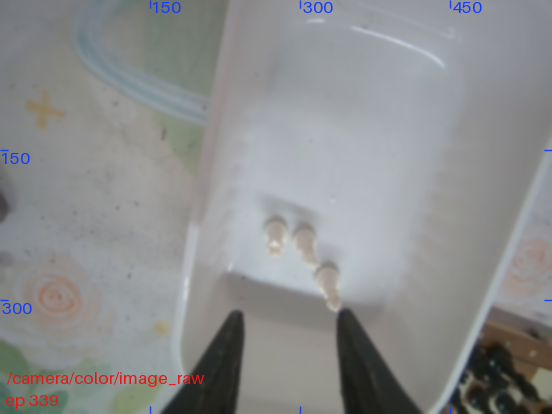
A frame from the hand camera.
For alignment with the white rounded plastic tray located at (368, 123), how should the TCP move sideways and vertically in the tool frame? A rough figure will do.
Right by 6 centimeters and up by 4 centimeters

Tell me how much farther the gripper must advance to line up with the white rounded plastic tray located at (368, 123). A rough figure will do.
11 centimeters

